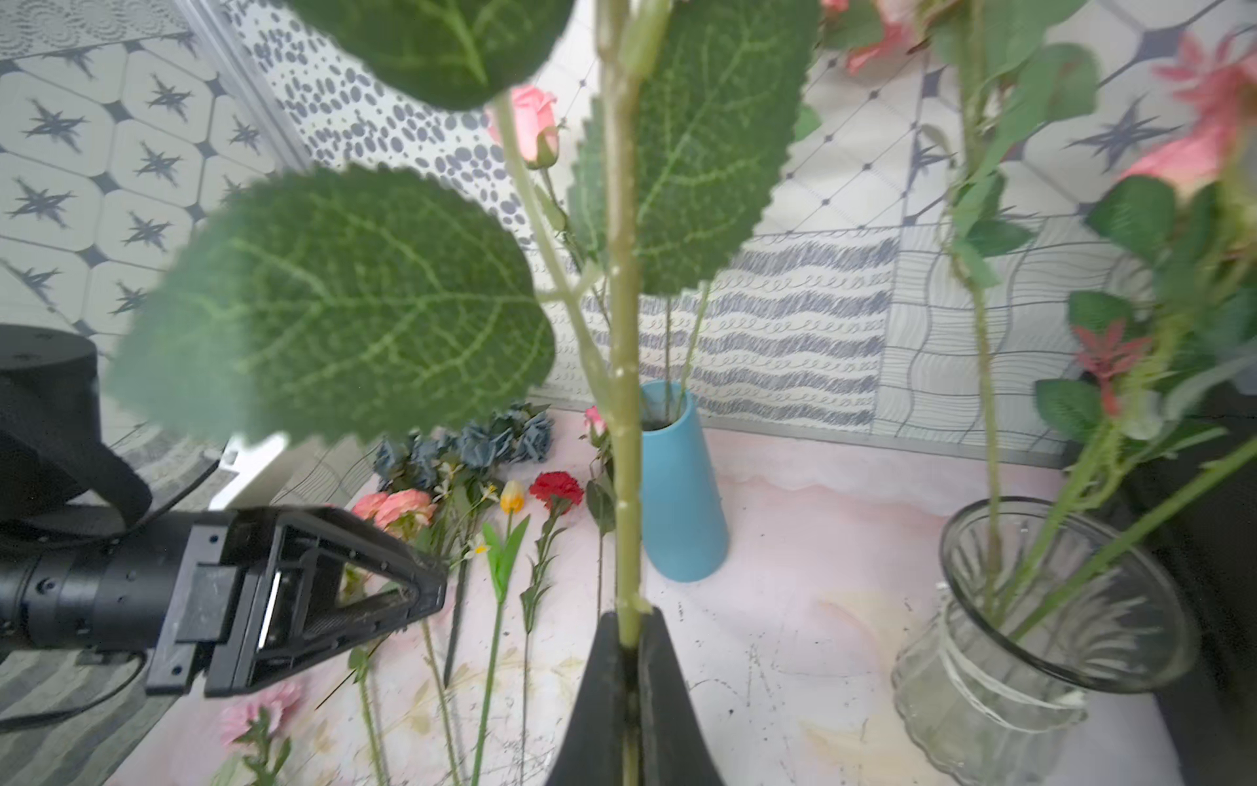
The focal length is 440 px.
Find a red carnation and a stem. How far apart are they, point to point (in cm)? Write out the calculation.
Red carnation: at (556, 484), depth ~ 57.6 cm
Stem: at (442, 702), depth ~ 46.1 cm
Offset in the image plane ~ 21.6 cm
Depth offset = 57.6 - 46.1 = 11.5 cm
Distance = sqrt(offset in the image plane**2 + depth offset**2) = sqrt(21.6**2 + 11.5**2) = 24.5 cm
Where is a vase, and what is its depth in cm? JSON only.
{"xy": [683, 517], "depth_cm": 42.7}
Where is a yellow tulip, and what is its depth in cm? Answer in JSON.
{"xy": [512, 495], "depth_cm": 61.7}
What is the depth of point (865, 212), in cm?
43.9
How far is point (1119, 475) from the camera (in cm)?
22.7
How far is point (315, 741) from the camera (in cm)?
47.0
